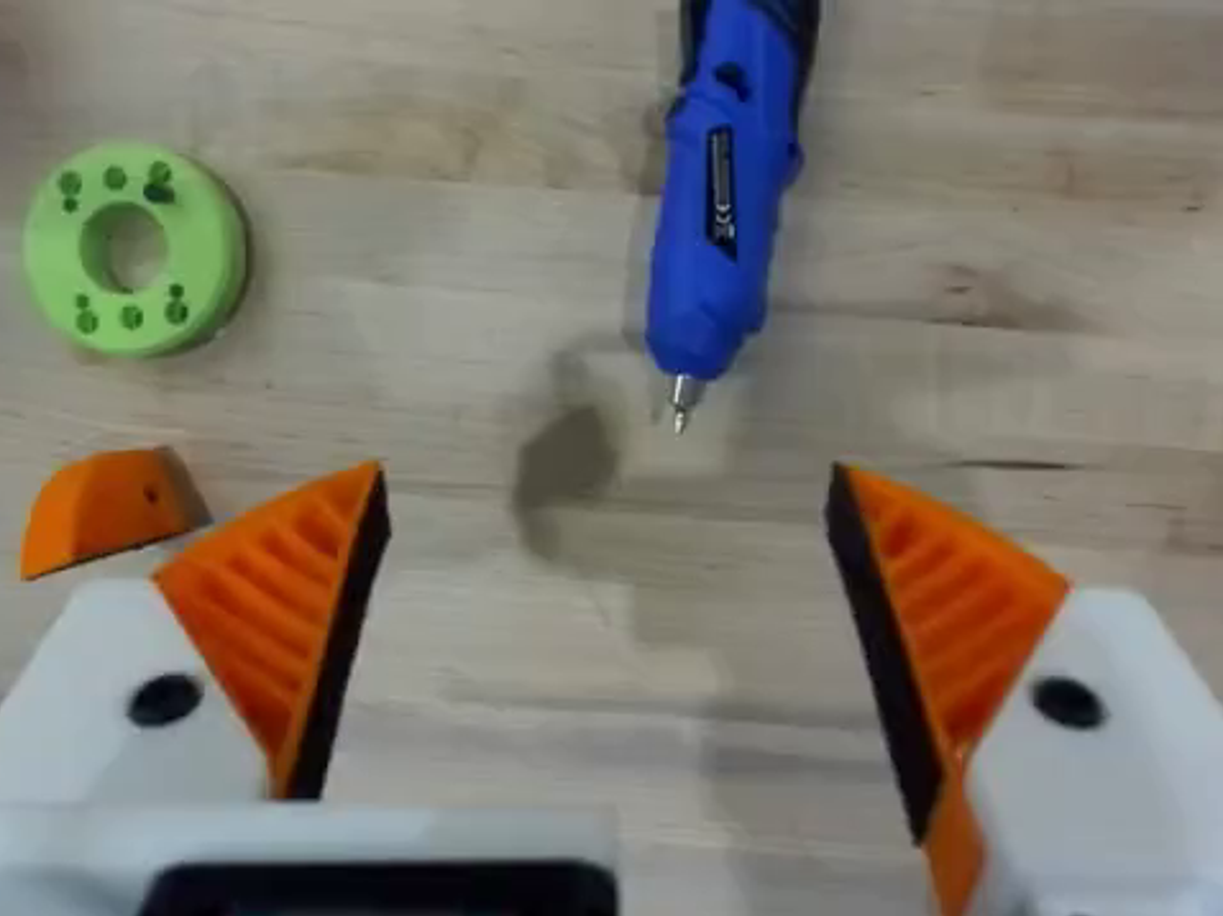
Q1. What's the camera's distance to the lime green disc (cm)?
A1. 39.5 centimetres

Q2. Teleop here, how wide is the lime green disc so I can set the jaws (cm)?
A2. 9.0 centimetres

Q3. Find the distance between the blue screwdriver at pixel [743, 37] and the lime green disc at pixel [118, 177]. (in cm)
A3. 26.5 centimetres

